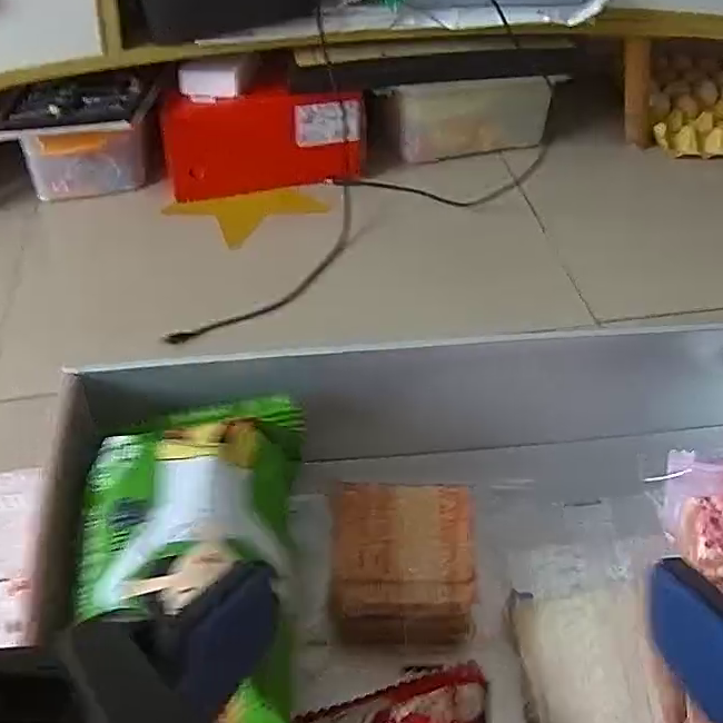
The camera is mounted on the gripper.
<question>If an outpainting tool extended the scene outward past the brown crackers seen at x=400, y=566, away from the green packet seen at x=189, y=503, which border would grow, right or left?
a) left
b) right</question>
<answer>b</answer>
<question>Which direction, as seen by the camera, would carry the brown crackers seen at x=400, y=566 away from the green packet seen at x=189, y=503 rather than toward it: right or left?
a) left
b) right</question>
<answer>b</answer>
